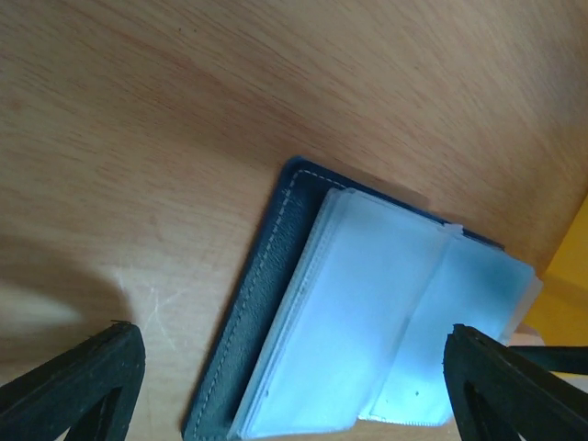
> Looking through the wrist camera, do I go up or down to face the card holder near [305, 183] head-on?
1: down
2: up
2
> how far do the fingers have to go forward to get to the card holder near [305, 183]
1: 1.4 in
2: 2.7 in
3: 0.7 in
1
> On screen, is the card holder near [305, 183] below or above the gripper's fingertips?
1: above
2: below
1
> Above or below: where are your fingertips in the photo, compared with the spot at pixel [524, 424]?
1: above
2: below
1
